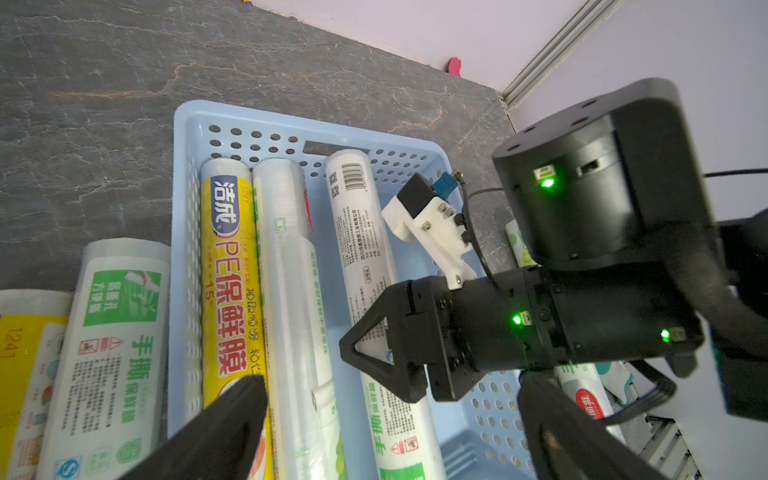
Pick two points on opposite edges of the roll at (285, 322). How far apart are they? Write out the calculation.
Real size ~ 4.5 cm
Edge pixels: (264, 325), (324, 317)
Size in the image = sqrt((324 - 264)**2 + (325 - 317)**2) = 61 px
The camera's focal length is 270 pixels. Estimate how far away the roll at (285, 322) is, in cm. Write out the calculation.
Distance from the camera = focal length * real size / size in the image = 270 * 4.5 / 61 = 19.9 cm
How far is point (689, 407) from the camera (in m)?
0.467
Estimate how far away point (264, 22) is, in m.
0.373
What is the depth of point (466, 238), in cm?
18.1
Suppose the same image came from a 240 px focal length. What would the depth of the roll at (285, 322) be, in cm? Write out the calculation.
Distance from the camera = focal length * real size / size in the image = 240 * 4.5 / 61 = 17.7 cm
